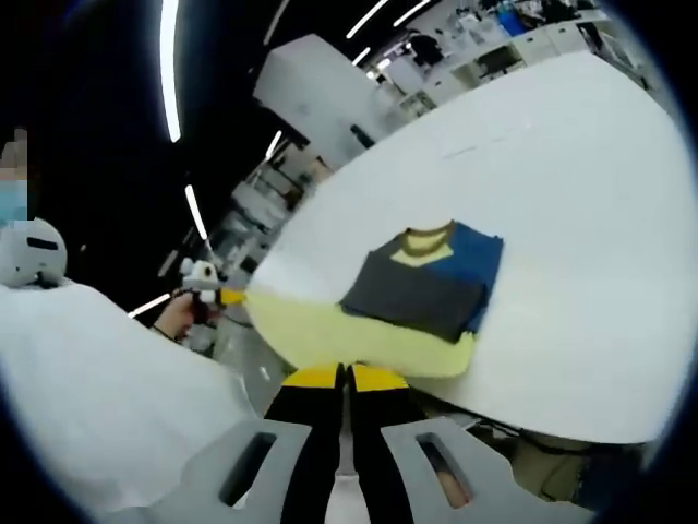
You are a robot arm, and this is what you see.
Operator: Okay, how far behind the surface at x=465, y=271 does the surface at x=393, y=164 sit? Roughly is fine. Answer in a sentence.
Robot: The surface at x=393, y=164 sits deeper in the scene than the surface at x=465, y=271, by 575 millimeters.
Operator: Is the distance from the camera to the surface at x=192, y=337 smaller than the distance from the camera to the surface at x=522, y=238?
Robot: nope
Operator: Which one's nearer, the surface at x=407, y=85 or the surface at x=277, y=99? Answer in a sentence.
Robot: Between the surface at x=407, y=85 and the surface at x=277, y=99, the lens is nearest to the surface at x=407, y=85.
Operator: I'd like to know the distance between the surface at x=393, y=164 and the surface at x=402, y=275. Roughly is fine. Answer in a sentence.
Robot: Measured point to point, the surface at x=393, y=164 and the surface at x=402, y=275 are 641 millimeters apart.
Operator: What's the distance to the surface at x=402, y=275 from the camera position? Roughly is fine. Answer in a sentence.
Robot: The range from the camera to the surface at x=402, y=275 is 423 millimeters.
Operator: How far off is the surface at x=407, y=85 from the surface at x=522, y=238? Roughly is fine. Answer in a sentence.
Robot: The 3D distance between the surface at x=522, y=238 and the surface at x=407, y=85 comes to 2572 millimeters.
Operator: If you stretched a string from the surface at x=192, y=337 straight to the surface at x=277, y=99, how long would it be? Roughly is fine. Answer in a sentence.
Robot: The estimated distance from the surface at x=277, y=99 to the surface at x=192, y=337 is 5730 millimeters.
